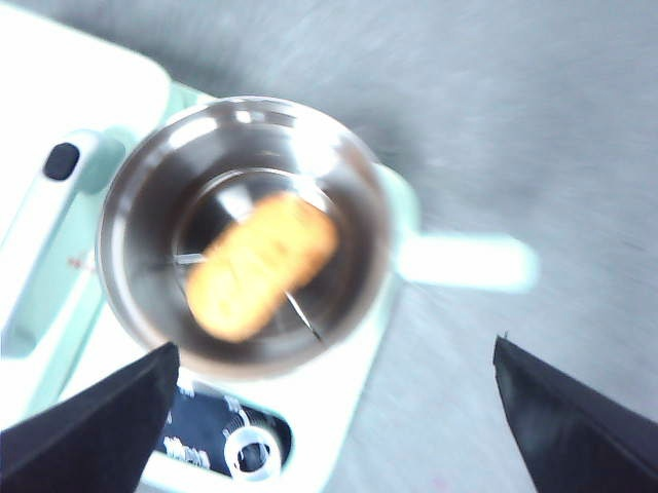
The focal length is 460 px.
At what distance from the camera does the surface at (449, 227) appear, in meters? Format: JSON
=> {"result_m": 0.393}
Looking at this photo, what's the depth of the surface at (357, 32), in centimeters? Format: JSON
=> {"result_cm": 40.1}
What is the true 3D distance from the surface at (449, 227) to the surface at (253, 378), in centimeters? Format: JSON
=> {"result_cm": 22.6}
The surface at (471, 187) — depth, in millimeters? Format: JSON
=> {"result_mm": 397}
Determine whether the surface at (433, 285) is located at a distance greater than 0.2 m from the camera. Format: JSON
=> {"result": true}
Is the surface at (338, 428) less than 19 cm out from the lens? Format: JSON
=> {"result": false}
